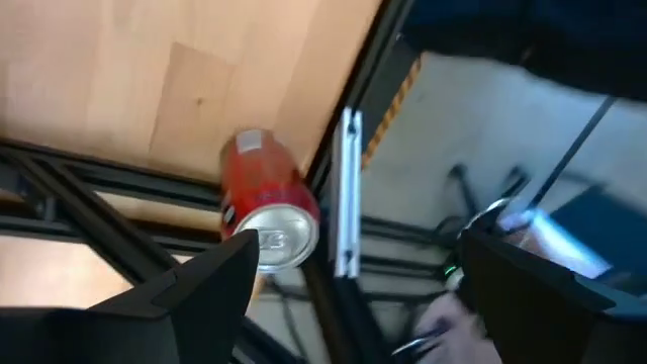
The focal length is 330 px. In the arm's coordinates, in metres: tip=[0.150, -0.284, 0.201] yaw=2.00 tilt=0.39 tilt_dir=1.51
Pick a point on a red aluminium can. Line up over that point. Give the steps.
Red aluminium can: pixel (270, 206)
Going straight down, the gripper lands at: (256, 92)
Offset right in the picture ≈ -0.014 m, ignoring height (the point only appears right of the landing spot because of the viewpoint)
Offset up in the picture ≈ -0.041 m
Picture right, in the arm's axes = (cos(yaw), sin(yaw)) = (cos(2.00), sin(2.00)) = (-0.416, 0.909)
Picture up, in the arm's axes = (-sin(yaw), cos(yaw)) = (-0.909, -0.416)
Move = offset right × picture right + offset up × picture up = -0.014 × (-0.416, 0.909) + (-0.041) × (-0.909, -0.416) = (0.043, 0.004) m
Target = tip + move = (0.150, -0.284) + (0.043, 0.004) = (0.193, -0.280) m
Length of the move = √(0.043² + 0.004²) = 0.043 m
Lined up before moving (within 0.02 m)? 0.043 ≥ 0.02, so no
